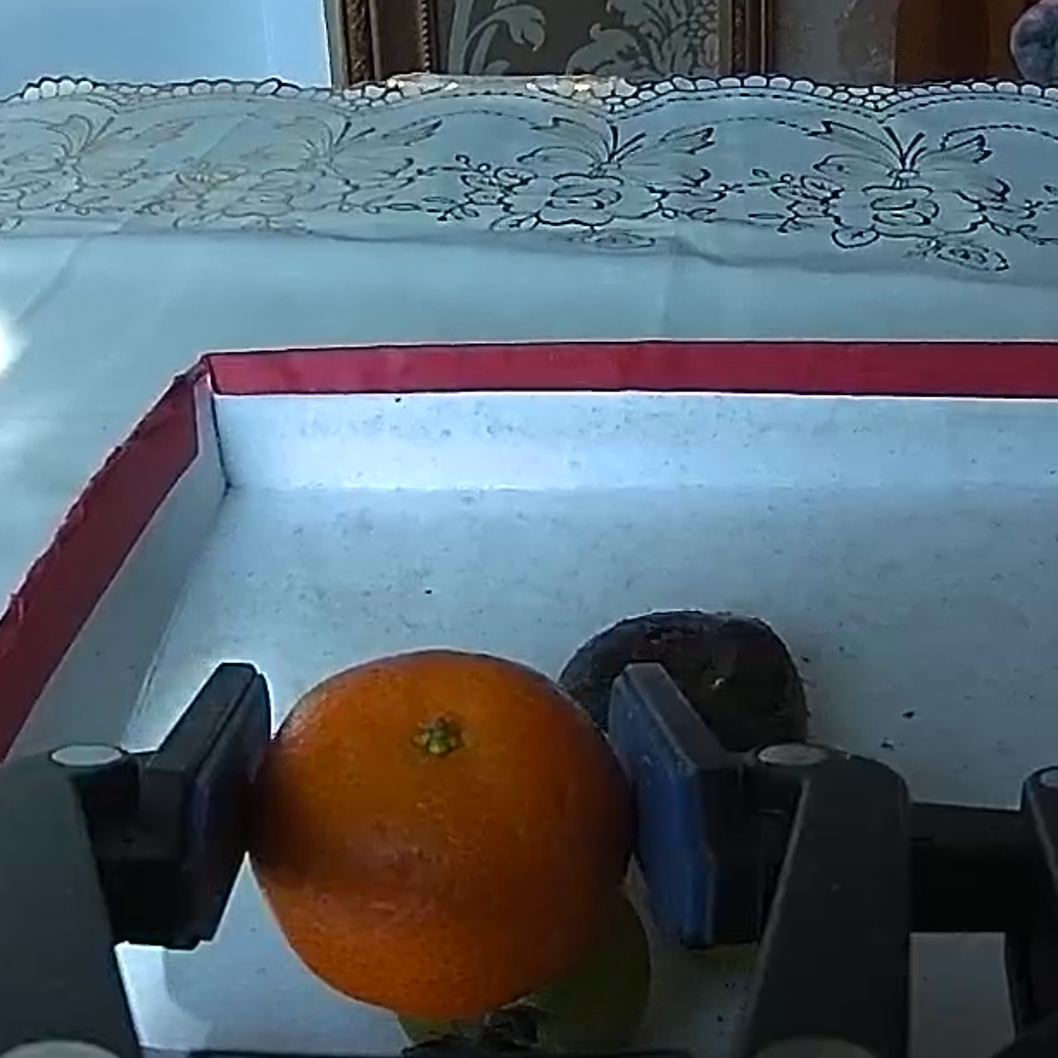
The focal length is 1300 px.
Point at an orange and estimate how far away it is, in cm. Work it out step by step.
Pixel: (439, 805)
Edges: (273, 914), (607, 747)
Size in pixels = √((607 − 273)² + (914 − 747)²) = 373 px
Actual size ≈ 3.8 cm
Distance = focal length × actual size / size in pixels = 1300 × 3.8 / 373 = 13.2 cm
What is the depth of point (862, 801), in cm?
9.2
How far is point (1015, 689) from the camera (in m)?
0.22
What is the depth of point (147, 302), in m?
0.41
